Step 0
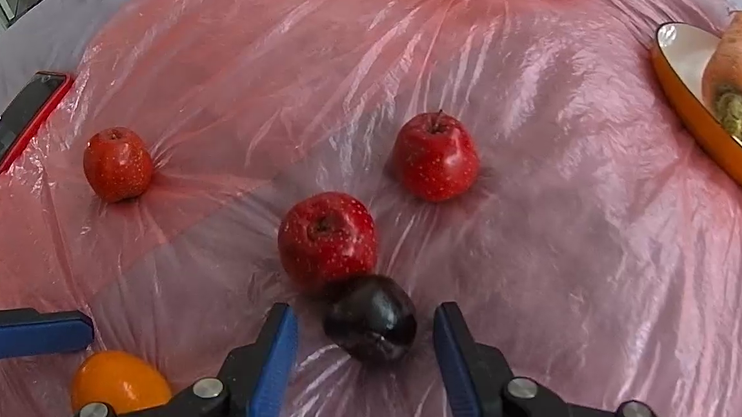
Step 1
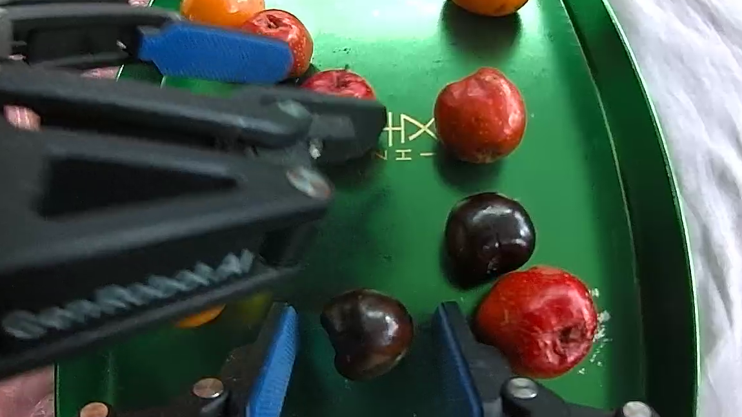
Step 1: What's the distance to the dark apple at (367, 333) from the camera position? 10.7 cm
